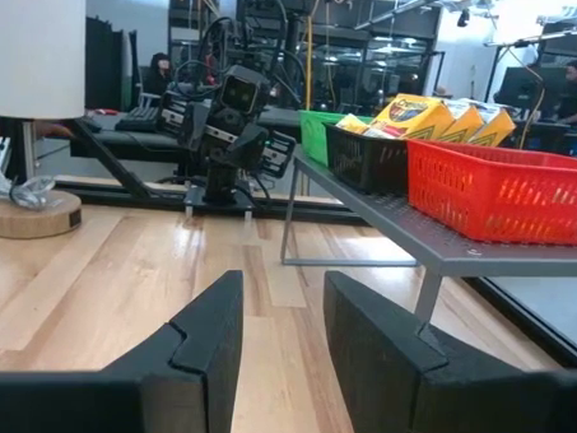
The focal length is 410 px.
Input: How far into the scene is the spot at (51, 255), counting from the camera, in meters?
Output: 0.516 m
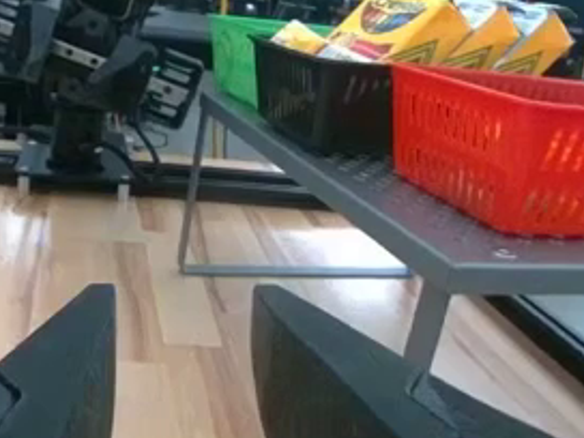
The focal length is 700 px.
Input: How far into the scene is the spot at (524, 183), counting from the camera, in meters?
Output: 0.302 m
